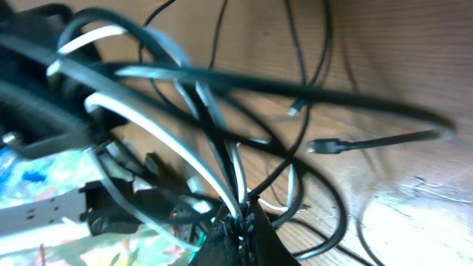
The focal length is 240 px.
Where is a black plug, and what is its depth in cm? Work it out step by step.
Pixel: (324, 146)
Opposite edges: (307, 145), (348, 145)
Apparent size = 348 - 307 = 41 px
Actual size ≈ 4.0 cm
Distance = focal length * actual size / apparent size = 240 * 4.0 / 41 = 23.4 cm
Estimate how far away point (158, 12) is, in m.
0.66
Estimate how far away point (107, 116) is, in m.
0.10
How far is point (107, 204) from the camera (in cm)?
37.8
